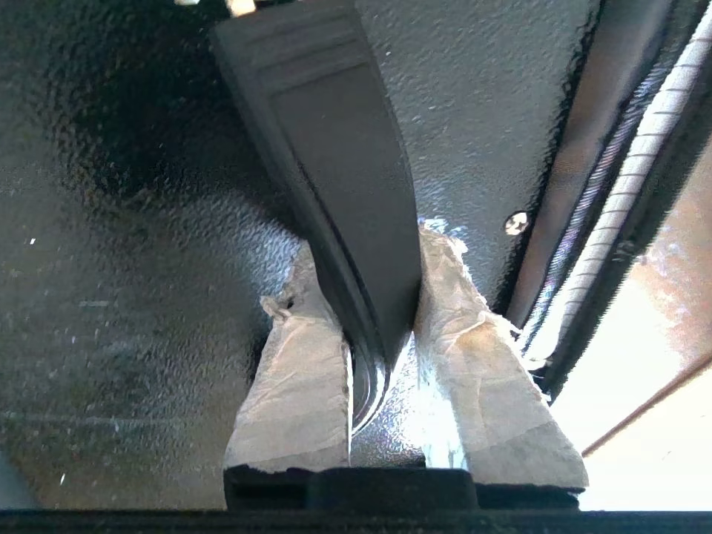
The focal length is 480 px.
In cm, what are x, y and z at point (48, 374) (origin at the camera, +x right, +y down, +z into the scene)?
(-18.6, 6.5, 28.1)

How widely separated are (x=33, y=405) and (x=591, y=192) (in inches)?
15.78

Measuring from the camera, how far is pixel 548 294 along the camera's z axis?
40.7cm

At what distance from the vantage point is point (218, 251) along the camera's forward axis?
27.2 cm

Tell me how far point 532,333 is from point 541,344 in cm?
3.0

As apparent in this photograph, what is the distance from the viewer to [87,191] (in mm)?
226

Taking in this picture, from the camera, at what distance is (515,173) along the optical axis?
1.080ft

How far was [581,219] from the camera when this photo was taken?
0.363 meters

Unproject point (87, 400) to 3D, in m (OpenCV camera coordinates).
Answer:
(-0.175, 0.087, 0.303)

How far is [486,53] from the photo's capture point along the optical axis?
10.53 inches

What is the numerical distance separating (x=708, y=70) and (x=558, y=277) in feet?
0.555

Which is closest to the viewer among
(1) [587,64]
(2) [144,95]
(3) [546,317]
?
(2) [144,95]

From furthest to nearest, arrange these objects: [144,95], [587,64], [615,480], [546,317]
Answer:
1. [615,480]
2. [546,317]
3. [587,64]
4. [144,95]

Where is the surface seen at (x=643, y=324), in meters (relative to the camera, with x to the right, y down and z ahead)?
(0.301, 0.061, 0.512)

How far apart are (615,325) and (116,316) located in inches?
18.13

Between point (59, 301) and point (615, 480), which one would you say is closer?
point (59, 301)

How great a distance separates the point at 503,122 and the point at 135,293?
24.3cm

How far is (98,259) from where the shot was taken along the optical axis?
0.249m

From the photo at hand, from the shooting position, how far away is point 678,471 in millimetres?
814

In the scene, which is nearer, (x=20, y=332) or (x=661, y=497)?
(x=20, y=332)

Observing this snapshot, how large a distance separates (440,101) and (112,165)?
0.178 metres

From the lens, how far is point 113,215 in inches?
9.35

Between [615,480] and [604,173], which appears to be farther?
[615,480]
